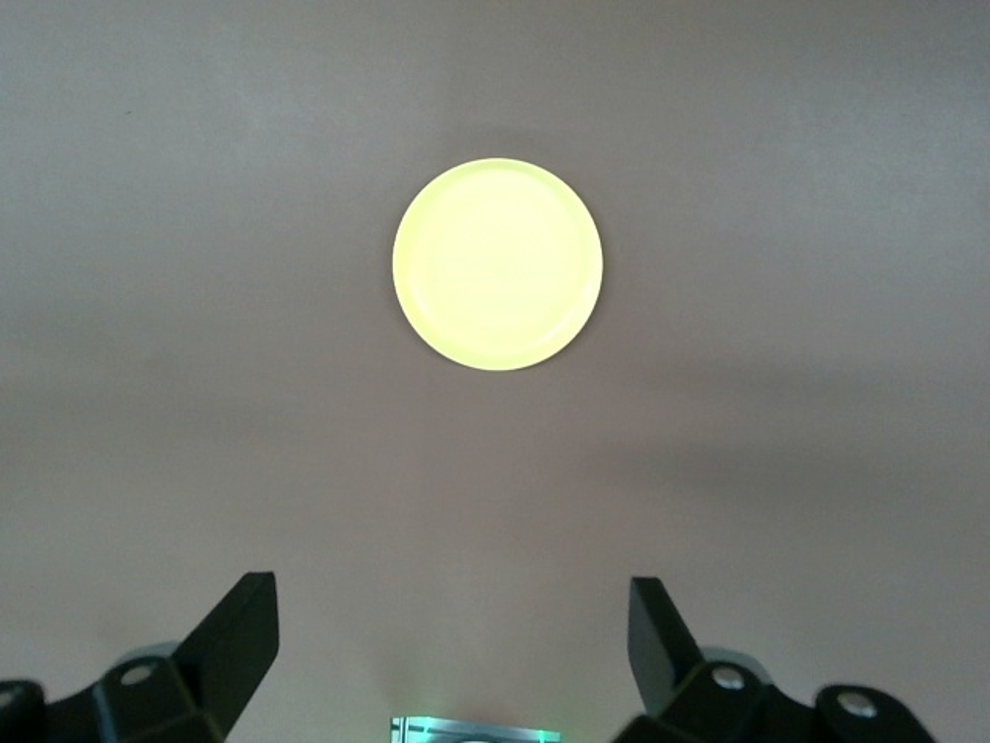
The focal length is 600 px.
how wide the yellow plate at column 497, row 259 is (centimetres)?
18.6cm.

